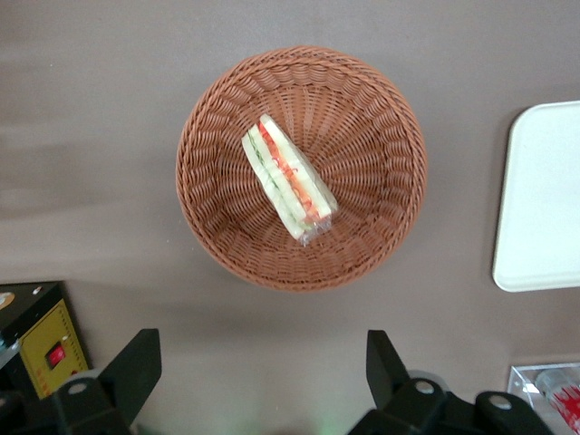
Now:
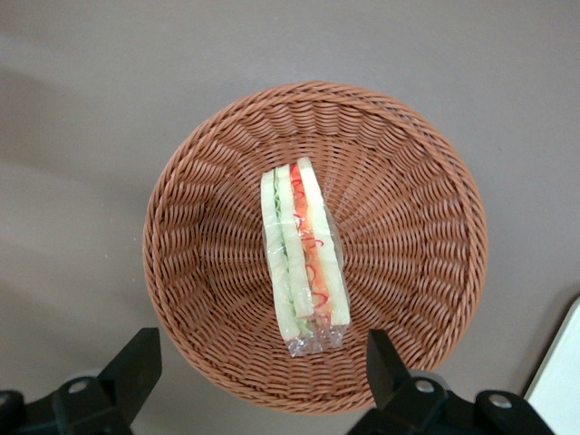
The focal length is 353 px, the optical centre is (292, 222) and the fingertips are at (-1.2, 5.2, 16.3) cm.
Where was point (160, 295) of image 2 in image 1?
[202, 233]
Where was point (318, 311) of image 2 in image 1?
[309, 213]
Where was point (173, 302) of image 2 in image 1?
[215, 238]
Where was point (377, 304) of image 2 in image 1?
[359, 192]
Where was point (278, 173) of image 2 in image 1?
[251, 133]
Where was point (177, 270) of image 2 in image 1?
[209, 211]
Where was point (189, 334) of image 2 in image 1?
[229, 255]
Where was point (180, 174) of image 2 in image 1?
[192, 144]
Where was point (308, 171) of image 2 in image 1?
[270, 124]
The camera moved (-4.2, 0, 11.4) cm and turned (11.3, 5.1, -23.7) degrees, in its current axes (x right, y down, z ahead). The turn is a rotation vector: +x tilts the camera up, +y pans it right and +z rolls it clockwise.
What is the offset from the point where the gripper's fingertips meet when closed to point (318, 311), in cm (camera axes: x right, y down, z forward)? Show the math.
Same point in image 1: (309, 213)
Lens distortion: small
With the camera's turn undone = (309, 213) rotated by (-11.3, -5.1, 23.7) degrees = (266, 283)
Shift in x = 266 − 318 = -52 px
Pixels from centre = 266 − 292 = -26 px
Depth = (focal length × move right − pixels from centre × move ahead) / shift = (353 × (-4.2) − (-26) × 11.4) / (-52) = (-1482.6 − (-296.4)) / (-52) = -1186.2 / (-52) = 22.8 cm
Right of the camera = (x − centre x) × depth / focal length = (318 − 292) × 22.8 / 353 = 1.7 cm
Down from the camera = (y − centre y) × depth / focal length = (311 − 222) × 22.8 / 353 = 5.7 cm
From the fingertips = (right, down, depth) − fingertips = (1.7, 5.7, 22.8) − (-1.2, 5.2, 16.3) = (2.9, 0.5, 6.5) cm
Between the fingers? no
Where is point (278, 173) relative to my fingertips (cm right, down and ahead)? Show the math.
Same point in image 1: (251, 133)
Lens distortion: small
With the camera's turn undone = (251, 133) rotated by (-11.3, -5.1, 23.7) degrees = (246, 187)
Shift in x = 246 − 278 = -32 px
Pixels from centre = 246 − 292 = -46 px
Depth = (focal length × move right − pixels from centre × move ahead) / shift = (353 × (-4.2) − (-46) × 11.4) / (-32) = (-1482.6 − (-524.4)) / (-32) = -958.2 / (-32) = 29.9 cm
Right of the camera = (x − centre x) × depth / focal length = (278 − 292) × 29.9 / 353 = -1.2 cm
Down from the camera = (y − centre y) × depth / focal length = (173 − 222) × 29.9 / 353 = -4.2 cm
From the fingertips = (right, down, depth) − fingertips = (-1.2, -4.2, 29.9) − (-1.2, 5.2, 16.3) = (0.0, -9.4, 13.6) cm
Between the fingers? no
